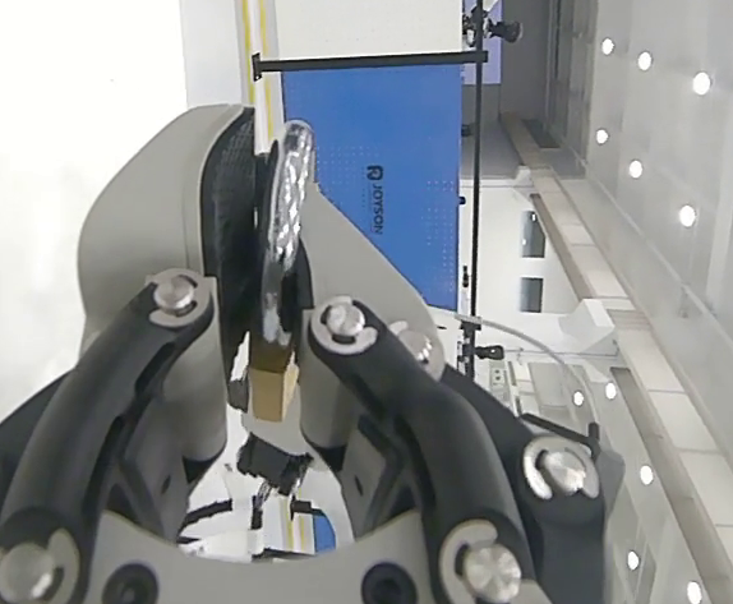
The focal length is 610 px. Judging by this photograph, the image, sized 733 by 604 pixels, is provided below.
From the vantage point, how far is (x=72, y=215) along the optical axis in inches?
15.56

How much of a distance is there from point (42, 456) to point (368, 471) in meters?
0.044

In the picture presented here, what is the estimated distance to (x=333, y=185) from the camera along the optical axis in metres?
3.192

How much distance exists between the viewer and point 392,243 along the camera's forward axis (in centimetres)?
328.1

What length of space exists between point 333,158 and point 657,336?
4.876 m

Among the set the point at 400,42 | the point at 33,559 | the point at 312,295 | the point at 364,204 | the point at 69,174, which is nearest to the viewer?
the point at 33,559

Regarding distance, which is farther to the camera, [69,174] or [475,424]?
[69,174]

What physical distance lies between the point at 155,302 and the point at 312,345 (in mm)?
25

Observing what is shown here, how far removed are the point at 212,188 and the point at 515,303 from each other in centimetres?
736.0

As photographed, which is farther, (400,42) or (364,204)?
(364,204)

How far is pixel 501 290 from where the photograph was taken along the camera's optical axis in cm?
728.2

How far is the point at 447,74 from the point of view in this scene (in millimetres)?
2868

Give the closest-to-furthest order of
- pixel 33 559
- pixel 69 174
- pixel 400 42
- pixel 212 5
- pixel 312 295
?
pixel 33 559
pixel 312 295
pixel 69 174
pixel 212 5
pixel 400 42

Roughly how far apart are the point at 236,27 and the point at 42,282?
9.020 ft

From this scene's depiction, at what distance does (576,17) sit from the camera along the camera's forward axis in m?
7.270

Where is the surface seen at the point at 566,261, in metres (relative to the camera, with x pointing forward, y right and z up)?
(7.163, 2.203, 0.473)

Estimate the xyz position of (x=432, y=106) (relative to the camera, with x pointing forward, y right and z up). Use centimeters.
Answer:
(294.8, 33.3, 94.8)

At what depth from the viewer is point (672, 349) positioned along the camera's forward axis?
659.4 cm

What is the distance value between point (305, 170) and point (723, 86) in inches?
263.80

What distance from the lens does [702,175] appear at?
610.5cm

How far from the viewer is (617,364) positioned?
6.818 m

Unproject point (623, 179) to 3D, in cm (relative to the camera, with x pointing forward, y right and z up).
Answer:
(717.8, 290.5, 138.9)

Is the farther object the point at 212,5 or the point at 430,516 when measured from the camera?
the point at 212,5
